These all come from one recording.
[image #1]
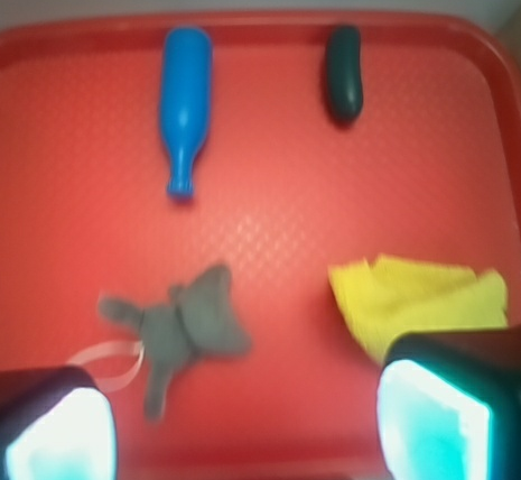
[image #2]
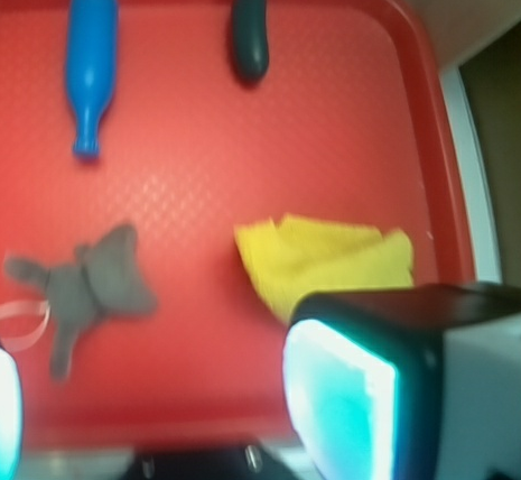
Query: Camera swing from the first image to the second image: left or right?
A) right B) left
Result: A
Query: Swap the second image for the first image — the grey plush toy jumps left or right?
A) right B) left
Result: A
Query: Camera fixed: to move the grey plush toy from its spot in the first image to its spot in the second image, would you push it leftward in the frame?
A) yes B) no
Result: A
